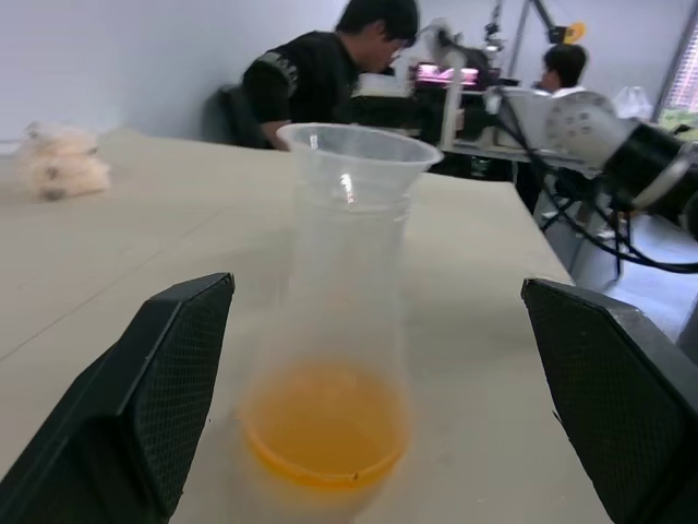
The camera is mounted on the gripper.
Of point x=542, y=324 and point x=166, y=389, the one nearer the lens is point x=166, y=389.
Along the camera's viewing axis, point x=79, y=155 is 51.8cm out.
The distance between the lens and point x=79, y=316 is 30.4cm.
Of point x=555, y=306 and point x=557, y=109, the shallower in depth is point x=555, y=306.
